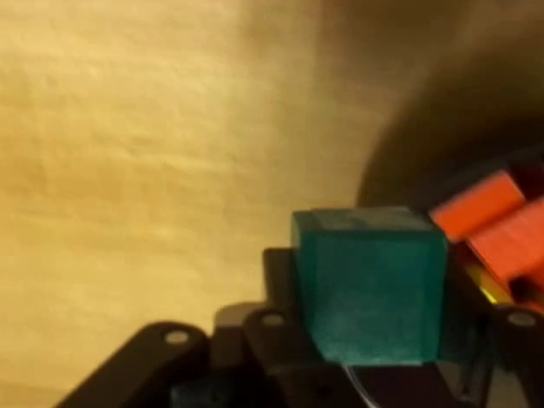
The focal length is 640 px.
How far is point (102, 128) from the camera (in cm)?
28.9
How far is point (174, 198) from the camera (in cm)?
30.7
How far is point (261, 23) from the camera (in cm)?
25.1
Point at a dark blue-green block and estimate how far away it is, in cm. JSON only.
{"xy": [371, 251], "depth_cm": 14.4}
